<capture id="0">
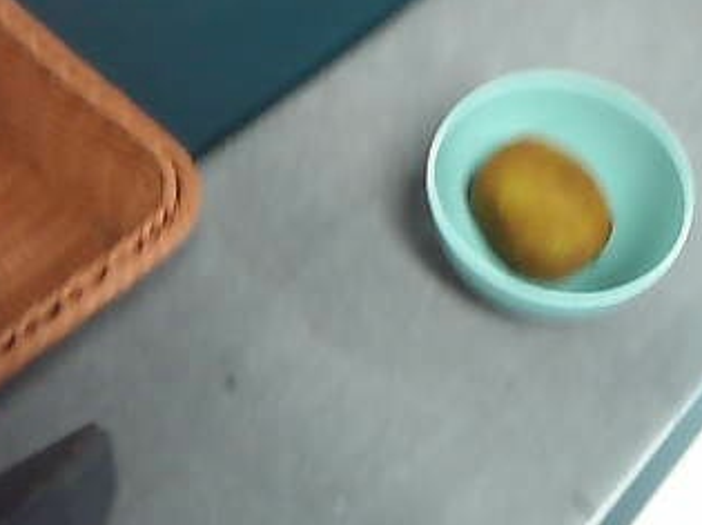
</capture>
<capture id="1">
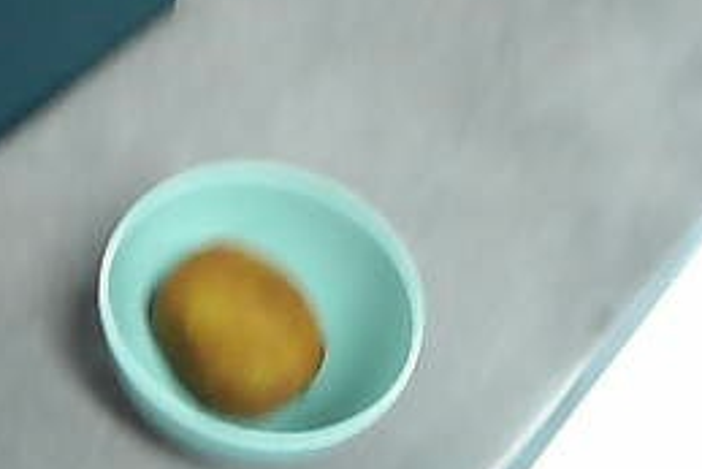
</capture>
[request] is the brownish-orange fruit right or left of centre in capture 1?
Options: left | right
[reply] left
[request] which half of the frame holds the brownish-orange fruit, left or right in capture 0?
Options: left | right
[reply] right
